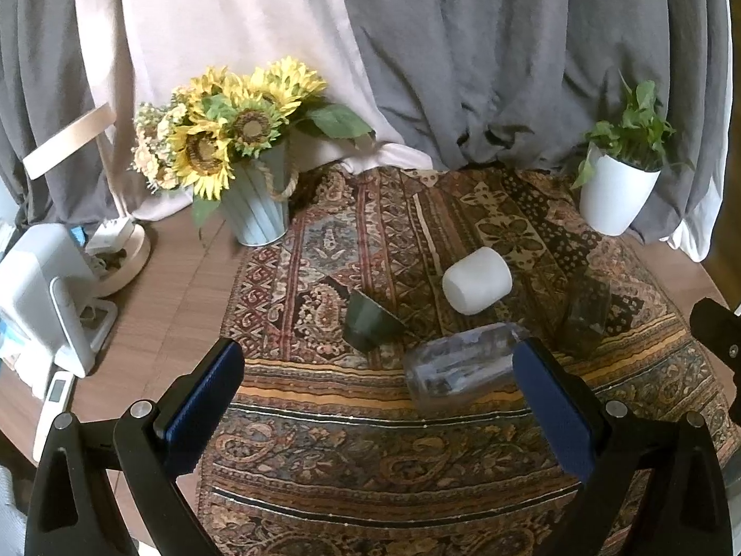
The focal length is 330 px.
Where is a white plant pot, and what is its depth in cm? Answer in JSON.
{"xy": [614, 196], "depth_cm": 43.0}
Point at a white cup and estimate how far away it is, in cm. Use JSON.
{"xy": [478, 280], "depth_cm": 35.9}
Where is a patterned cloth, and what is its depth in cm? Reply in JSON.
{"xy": [327, 477], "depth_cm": 24.8}
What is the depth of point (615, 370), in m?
0.301
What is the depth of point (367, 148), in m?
0.585
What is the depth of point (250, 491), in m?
0.232
